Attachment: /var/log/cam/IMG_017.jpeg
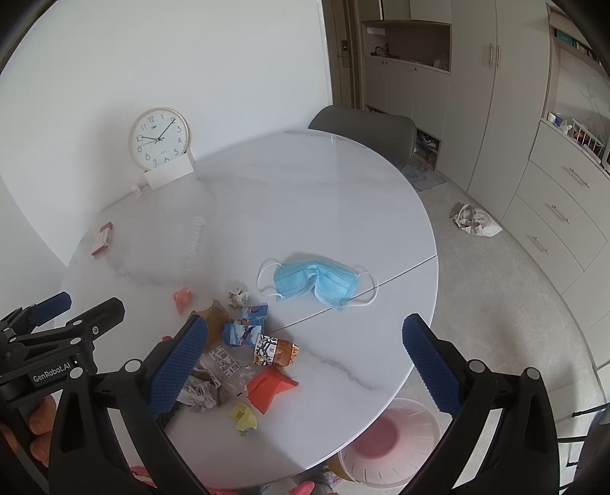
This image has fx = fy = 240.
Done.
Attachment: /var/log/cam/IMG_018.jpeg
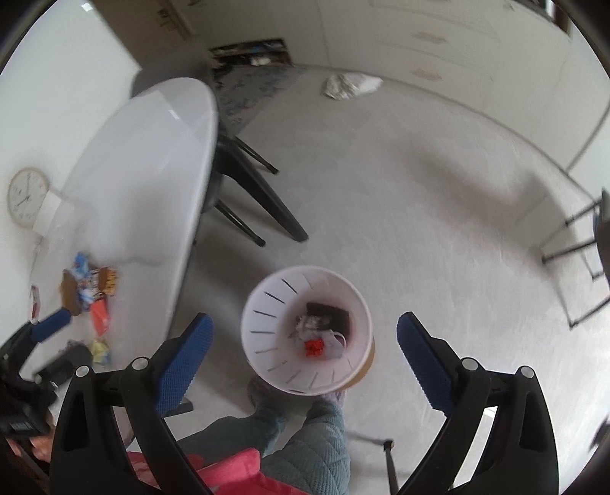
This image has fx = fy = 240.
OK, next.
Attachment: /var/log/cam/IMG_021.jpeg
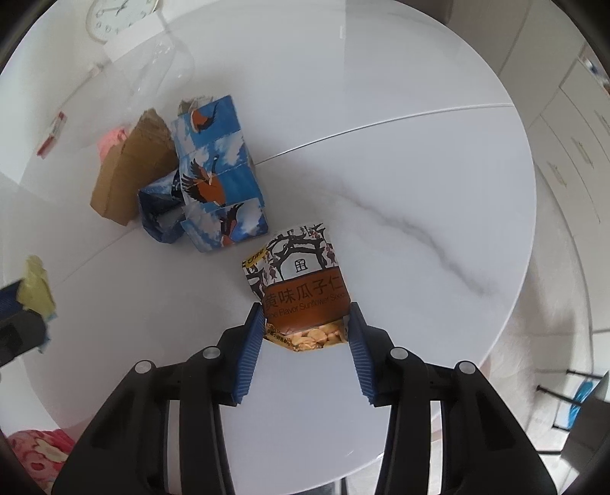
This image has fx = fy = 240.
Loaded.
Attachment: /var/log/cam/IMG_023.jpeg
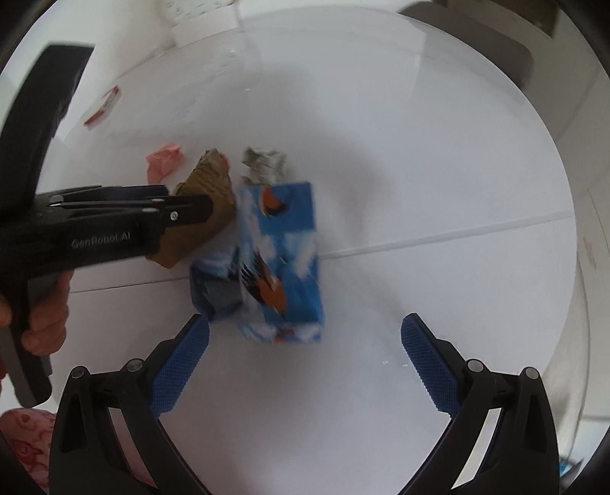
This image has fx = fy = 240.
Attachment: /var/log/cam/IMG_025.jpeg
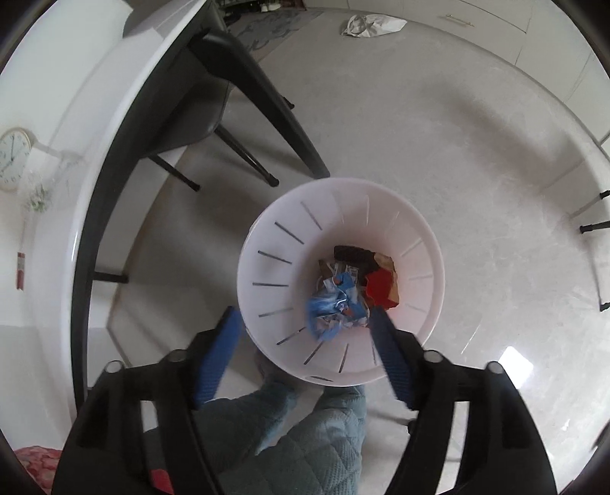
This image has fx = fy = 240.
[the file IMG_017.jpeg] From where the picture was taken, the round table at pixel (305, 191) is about 61.6 centimeters away.
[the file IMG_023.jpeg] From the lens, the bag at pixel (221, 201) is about 15.9 centimeters away.
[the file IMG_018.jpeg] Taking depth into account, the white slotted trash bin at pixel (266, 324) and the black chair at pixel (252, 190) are 36.7 centimeters apart.
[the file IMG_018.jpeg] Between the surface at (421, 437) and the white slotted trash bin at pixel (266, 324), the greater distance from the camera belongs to the surface at (421, 437).
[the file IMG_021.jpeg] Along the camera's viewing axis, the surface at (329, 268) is 13.4 centimeters out.
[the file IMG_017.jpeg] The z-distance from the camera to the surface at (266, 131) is 90.0 centimeters.
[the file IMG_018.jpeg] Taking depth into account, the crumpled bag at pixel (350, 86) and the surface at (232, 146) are 123.4 centimeters apart.
